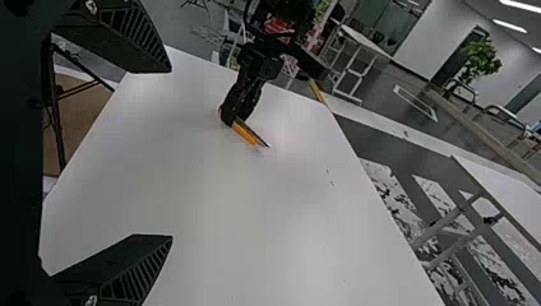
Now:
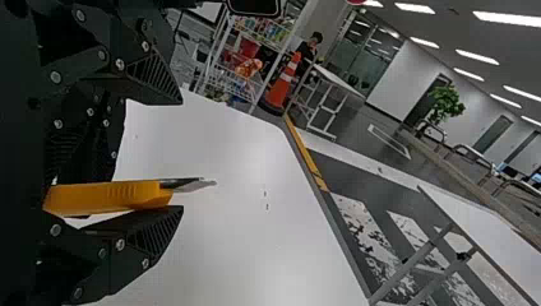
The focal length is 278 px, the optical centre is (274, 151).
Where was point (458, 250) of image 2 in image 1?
[485, 215]
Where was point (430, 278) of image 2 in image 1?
[455, 239]
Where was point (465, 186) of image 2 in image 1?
[493, 149]
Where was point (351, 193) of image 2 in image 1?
[376, 157]
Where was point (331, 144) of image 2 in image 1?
[357, 108]
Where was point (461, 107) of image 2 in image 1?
[497, 64]
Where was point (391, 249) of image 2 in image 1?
[416, 211]
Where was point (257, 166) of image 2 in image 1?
[315, 148]
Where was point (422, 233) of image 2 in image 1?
[447, 196]
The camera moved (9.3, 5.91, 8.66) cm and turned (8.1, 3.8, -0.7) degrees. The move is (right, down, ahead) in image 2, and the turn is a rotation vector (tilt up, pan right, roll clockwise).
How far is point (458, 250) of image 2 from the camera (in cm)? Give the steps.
Same point in image 1: (485, 215)
Lens distortion: small
Without the rotation = (485, 215) rotated by (-8.1, -3.8, 0.7) degrees = (465, 256)
Shift in x = 465 - 458 = 7 px, too small to triangulate
Estimated depth ≈ 274.0 cm
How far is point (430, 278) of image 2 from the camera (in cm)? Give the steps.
Same point in image 1: (455, 239)
Lens distortion: small
Without the rotation = (455, 239) rotated by (-8.1, -3.8, 0.7) degrees = (438, 282)
Shift in x = 438 - 430 = 8 px, too small to triangulate
Estimated depth ≈ 205.7 cm
